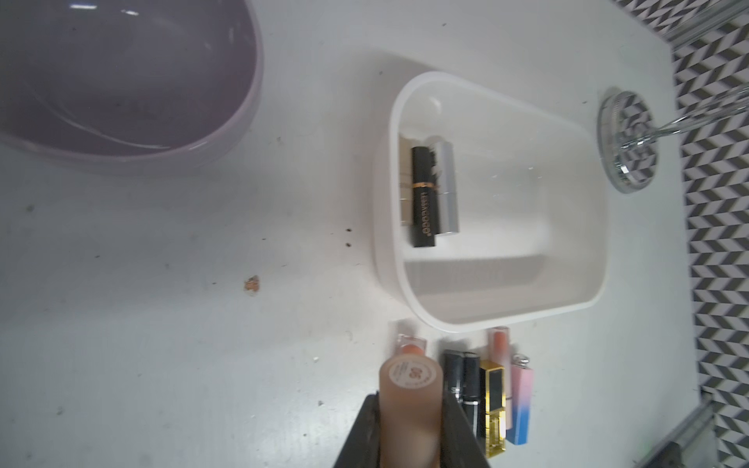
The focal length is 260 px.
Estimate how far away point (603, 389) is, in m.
0.369
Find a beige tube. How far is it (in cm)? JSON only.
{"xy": [409, 373], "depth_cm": 8.5}
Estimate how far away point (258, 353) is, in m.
0.181
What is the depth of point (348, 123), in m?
0.218
